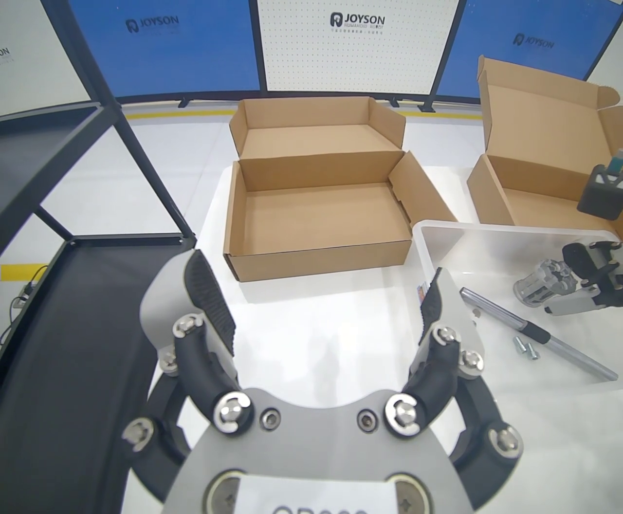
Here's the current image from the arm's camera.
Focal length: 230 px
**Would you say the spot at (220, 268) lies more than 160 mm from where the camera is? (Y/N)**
Y

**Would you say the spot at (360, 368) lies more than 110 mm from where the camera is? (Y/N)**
Y

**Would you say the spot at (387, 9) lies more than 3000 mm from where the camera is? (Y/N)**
N

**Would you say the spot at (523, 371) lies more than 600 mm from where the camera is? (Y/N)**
N

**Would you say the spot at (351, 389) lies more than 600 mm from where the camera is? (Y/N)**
N

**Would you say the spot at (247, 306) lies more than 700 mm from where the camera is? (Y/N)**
N

